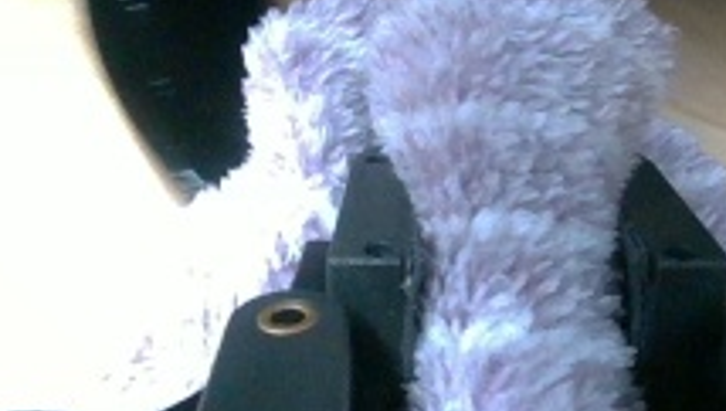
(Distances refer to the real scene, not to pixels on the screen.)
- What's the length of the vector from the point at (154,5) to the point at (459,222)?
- 12.2 centimetres
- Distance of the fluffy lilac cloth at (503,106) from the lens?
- 9.1 centimetres
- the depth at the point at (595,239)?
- 8.4 centimetres
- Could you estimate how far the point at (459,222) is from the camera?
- 8.6 centimetres
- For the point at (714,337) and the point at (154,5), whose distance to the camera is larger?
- the point at (154,5)
